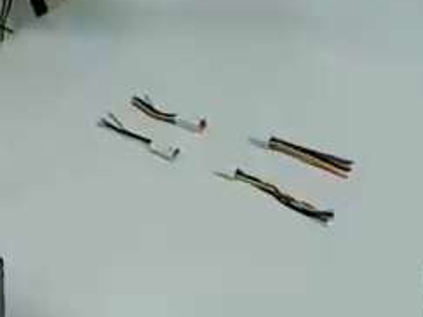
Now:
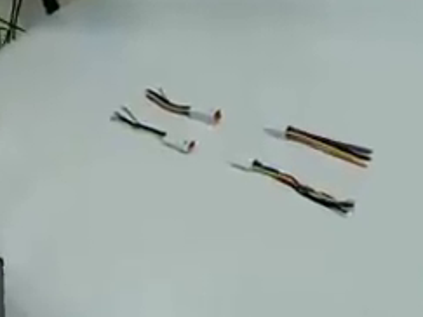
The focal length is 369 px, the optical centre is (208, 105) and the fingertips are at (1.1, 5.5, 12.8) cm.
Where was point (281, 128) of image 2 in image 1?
[265, 138]
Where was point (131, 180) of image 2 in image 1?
[116, 186]
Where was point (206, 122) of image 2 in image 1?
[191, 131]
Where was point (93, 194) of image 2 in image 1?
[78, 198]
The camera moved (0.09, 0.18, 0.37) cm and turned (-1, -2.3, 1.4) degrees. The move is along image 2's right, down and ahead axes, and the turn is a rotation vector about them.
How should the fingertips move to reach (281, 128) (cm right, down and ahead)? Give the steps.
In image 1: (265, 138)
Lens distortion: small
Corrected for the turn = (265, 138) rotated by (1, 2.3, -1.4) degrees = (281, 130)
Parallax in y = 130 - 128 = 2 px, too small to triangulate
Depth: about 28.3 cm
Right of the camera = (x - centre x) * depth / focal length = (281 - 208) * 28.3 / 369 = 5.6 cm
Down from the camera = (y - centre y) * depth / focal length = (128 - 105) * 28.3 / 369 = 1.8 cm
Offset = (right, down, depth) - fingertips = (5.6, 1.8, 28.3) - (1.1, 5.5, 12.8) = (4.5, -3.7, 15.5) cm
Would the fingertips close on that exact spot? no
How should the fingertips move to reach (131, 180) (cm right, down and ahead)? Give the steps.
In image 1: (116, 186)
Lens distortion: small
Corrected for the turn = (116, 186) rotated by (1, 2.3, -1.4) degrees = (134, 181)
Parallax in x = 134 - 131 = 3 px, too small to triangulate
Depth: about 27.2 cm
Right of the camera: about -5.9 cm
Down from the camera: about 5.7 cm
Offset = (right, down, depth) - fingertips = (-5.9, 5.7, 27.2) - (1.1, 5.5, 12.8) = (-7.0, 0.2, 14.4) cm
Would the fingertips close on that exact spot? no
